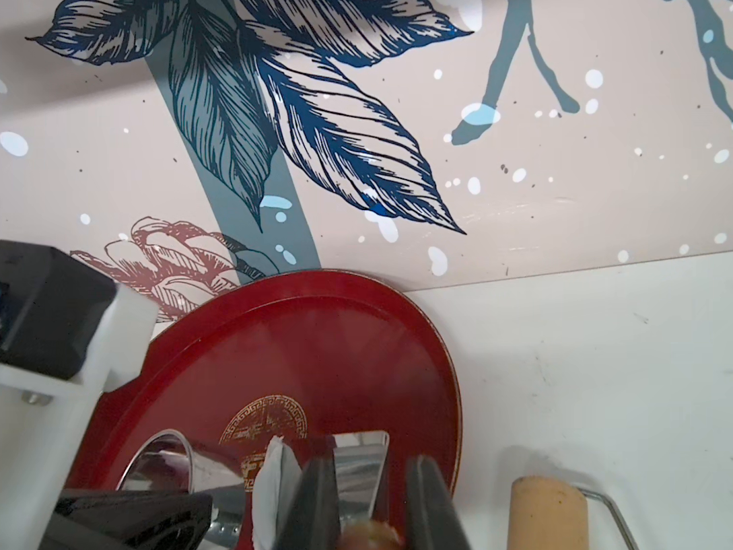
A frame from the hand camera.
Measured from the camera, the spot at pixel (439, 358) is 34.7 cm away.
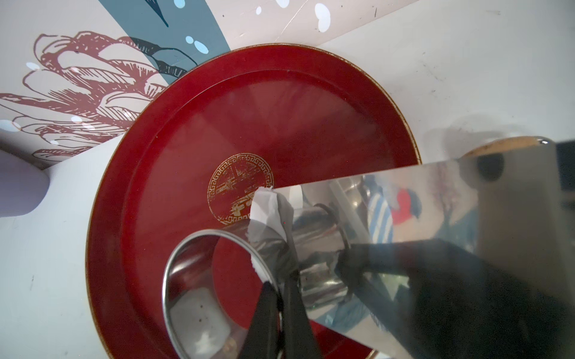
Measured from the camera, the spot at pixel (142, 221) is 21.6 cm away.
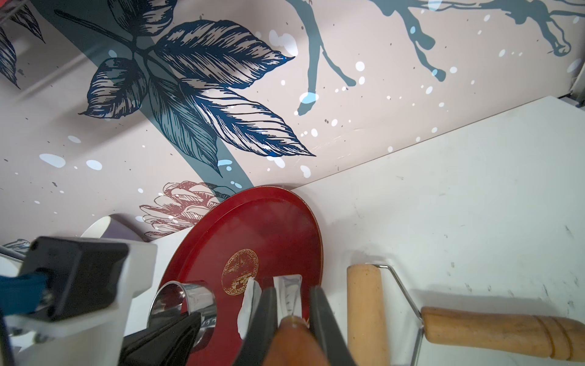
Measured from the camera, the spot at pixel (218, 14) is 25.8 cm away.
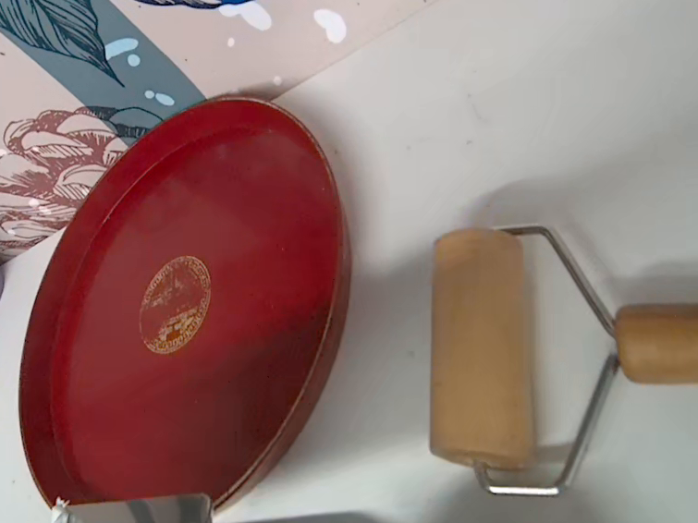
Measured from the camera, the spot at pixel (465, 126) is 38.4 cm away.
